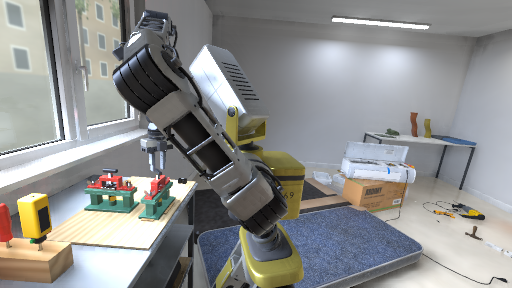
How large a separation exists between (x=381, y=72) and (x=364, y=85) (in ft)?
1.18

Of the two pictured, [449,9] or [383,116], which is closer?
[449,9]

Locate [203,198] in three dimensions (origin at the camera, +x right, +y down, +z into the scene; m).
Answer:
(-0.599, 0.622, 2.492)

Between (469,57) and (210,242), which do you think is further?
(469,57)

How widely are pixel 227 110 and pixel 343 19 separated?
142.87 inches

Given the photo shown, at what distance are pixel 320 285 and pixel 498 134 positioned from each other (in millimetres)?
3914

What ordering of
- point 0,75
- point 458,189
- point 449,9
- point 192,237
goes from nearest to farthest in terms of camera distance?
1. point 192,237
2. point 0,75
3. point 449,9
4. point 458,189

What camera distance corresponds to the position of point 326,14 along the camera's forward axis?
131.26 inches

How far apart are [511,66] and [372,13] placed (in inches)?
87.66

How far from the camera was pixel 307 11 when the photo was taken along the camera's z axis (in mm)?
3279

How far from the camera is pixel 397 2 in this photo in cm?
274.0

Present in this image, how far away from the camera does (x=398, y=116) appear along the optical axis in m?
4.12

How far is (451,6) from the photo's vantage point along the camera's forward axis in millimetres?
2724

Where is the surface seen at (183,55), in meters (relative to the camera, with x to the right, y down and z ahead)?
(-0.845, -1.031, 2.545)

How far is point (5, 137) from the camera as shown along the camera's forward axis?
2.35 m

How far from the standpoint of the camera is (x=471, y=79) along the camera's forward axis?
3.83 meters

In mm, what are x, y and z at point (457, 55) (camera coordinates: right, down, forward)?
(3558, -1563, 3857)

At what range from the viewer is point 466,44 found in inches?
150.13

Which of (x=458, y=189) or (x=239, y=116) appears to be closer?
(x=239, y=116)

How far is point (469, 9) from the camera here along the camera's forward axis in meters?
2.76

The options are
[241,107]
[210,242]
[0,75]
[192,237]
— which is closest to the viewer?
[241,107]

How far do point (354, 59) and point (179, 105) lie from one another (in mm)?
4292

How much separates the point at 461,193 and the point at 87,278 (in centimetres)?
498.2
